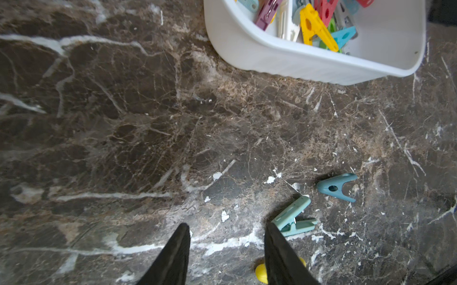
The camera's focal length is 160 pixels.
If air were blown at the red clothespin near (326, 13) from the outside inward toward the photo's middle, which way would the red clothespin near (326, 13) be pushed, right or left?
Answer: Left.
The red clothespin near (326, 13) gets reached by a sideways scan starting at the image centre if the scan goes which way, left or right?
Answer: Right.
Would swinging the camera left bring the yellow clothespin near (313, 27) closer to the middle of the image?
Answer: No.
